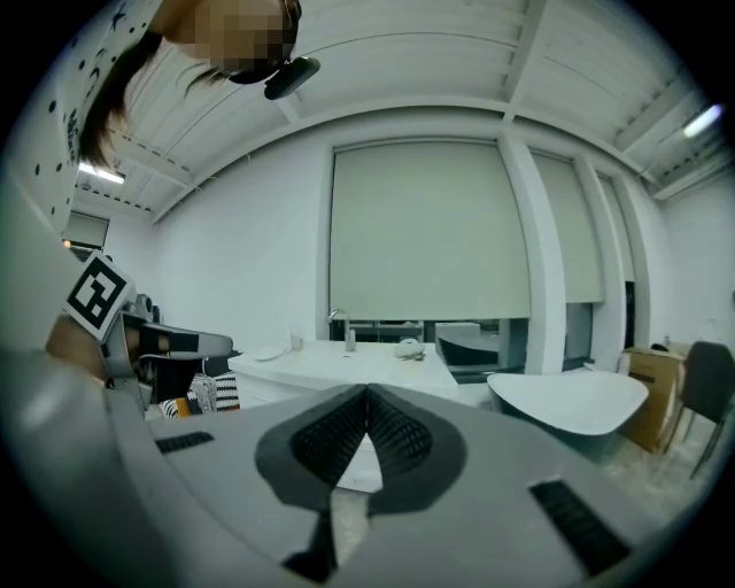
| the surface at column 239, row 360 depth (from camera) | 68 cm |
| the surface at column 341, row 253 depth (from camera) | 126 cm |
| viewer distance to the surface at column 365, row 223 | 123 cm |
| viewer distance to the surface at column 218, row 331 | 127 cm |
